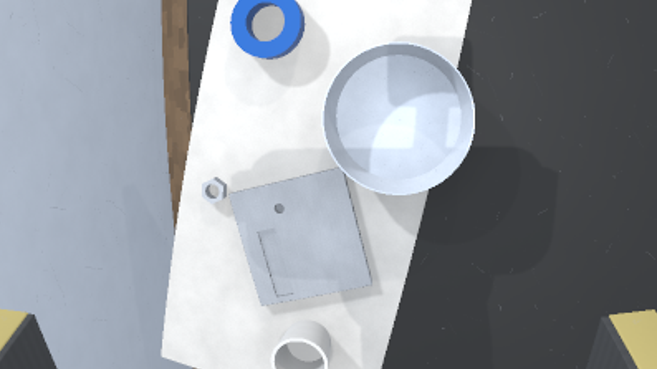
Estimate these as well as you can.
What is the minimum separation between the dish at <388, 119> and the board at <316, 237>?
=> approx. 0.3 in
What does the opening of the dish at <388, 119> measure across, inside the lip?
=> approx. 4.4 in
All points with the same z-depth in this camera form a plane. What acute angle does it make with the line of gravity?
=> approx. 78 degrees
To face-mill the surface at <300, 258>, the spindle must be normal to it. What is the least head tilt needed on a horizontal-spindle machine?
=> approx. 90 degrees
